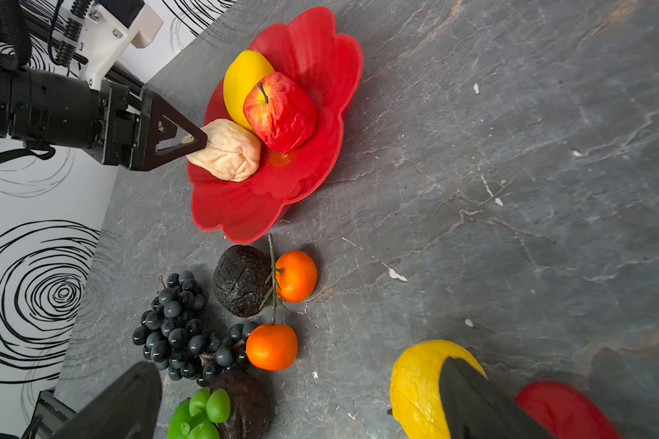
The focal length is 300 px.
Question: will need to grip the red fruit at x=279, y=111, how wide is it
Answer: 2.9 inches.

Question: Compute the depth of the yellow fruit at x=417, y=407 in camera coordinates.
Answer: 6.0 inches.

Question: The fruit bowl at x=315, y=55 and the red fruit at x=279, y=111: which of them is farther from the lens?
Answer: The fruit bowl.

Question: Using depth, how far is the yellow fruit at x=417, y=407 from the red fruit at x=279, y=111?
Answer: 9.5 inches.

